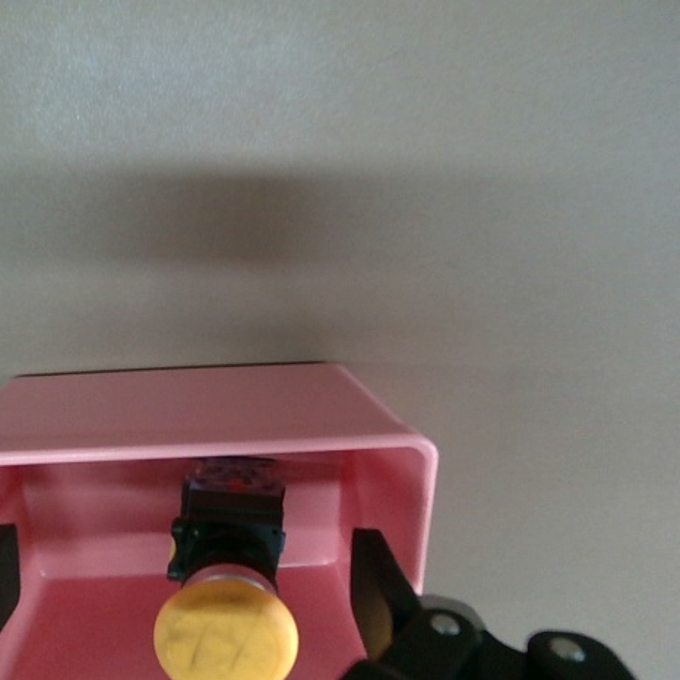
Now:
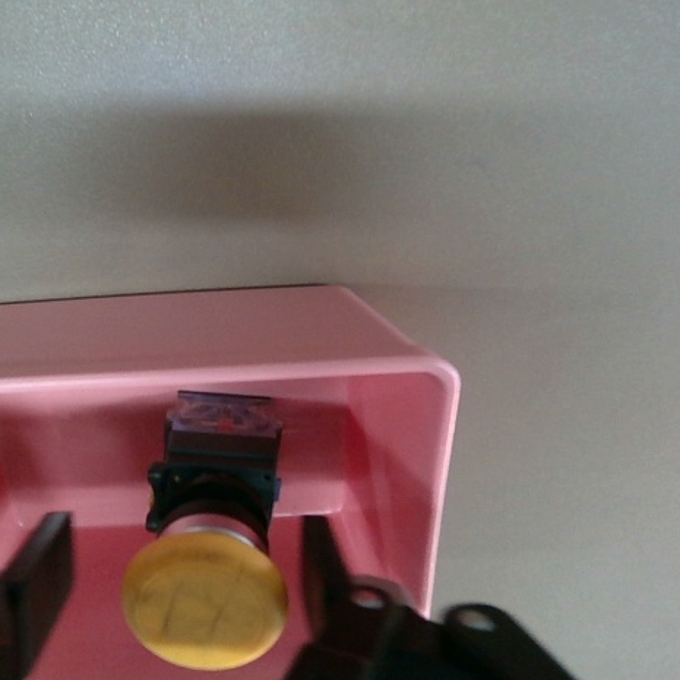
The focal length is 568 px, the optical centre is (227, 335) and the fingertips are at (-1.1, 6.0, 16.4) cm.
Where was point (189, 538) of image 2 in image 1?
[213, 585]
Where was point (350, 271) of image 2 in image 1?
[343, 350]
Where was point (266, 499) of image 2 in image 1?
[274, 551]
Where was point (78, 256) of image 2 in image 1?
[101, 331]
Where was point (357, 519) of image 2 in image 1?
[350, 570]
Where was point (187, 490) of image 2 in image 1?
[206, 543]
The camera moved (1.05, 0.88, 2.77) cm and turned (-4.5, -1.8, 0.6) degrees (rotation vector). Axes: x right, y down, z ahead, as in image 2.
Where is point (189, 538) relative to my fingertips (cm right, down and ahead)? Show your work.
Same point in image 1: (213, 585)
Lens distortion: small
Without the rotation = (213, 585) rotated by (4.5, 1.8, -0.6) degrees = (233, 533)
Shift in x = 233 - 189 = 44 px
Pixels from centre = 233 - 227 = 6 px
Depth = (focal length × move right - pixels from centre × move ahead) / shift = (568 × 1.05 - 6 × 2.77) / 44 = (596.4 - 16.62) / 44 = 579.78 / 44 = 13.2 cm
Right of the camera = (x - centre x) × depth / focal length = (189 - 227) × 13.2 / 568 = -0.9 cm
Down from the camera = (y - centre y) × depth / focal length = (538 - 335) × 13.2 / 568 = 4.7 cm
Offset = (right, down, depth) - fingertips = (-0.9, 4.7, 13.2) - (-1.1, 6.0, 16.4) = (0.2, -1.3, -3.2) cm
Would the fingertips close on that exact spot? maybe
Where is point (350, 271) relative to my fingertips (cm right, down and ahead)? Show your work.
Same point in image 1: (343, 350)
Lens distortion: small
Without the rotation = (343, 350) rotated by (4.5, 1.8, -0.6) degrees = (362, 304)
Shift in y = 304 - 271 = 33 px
Pixels from centre = 304 - 335 = -31 px
Depth = (focal length × move down - pixels from centre × move ahead) / shift = (568 × 0.88 - (-31) × 2.77) / 33 = (499.84 - (-85.87)) / 33 = 585.71 / 33 = 17.7 cm
Right of the camera = (x - centre x) × depth / focal length = (350 - 227) × 17.7 / 568 = 3.8 cm
Down from the camera = (y - centre y) × depth / focal length = (271 - 335) × 17.7 / 568 = -2.0 cm
Offset = (right, down, depth) - fingertips = (3.8, -2.0, 17.7) - (-1.1, 6.0, 16.4) = (4.9, -8.0, 1.3) cm
Would the fingertips close on that exact spot? no
